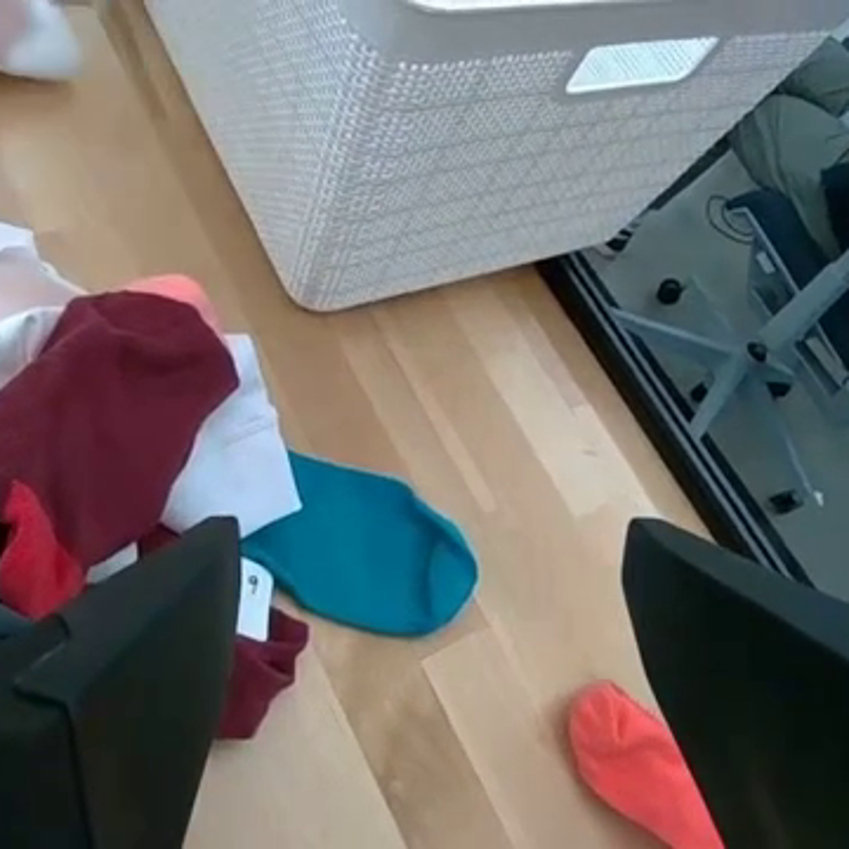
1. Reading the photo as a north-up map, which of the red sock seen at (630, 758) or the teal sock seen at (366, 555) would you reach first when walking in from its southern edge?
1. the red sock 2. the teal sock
1
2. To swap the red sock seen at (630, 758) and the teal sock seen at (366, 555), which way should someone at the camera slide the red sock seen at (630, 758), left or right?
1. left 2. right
1
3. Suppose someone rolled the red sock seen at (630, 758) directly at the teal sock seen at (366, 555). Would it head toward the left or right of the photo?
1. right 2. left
2
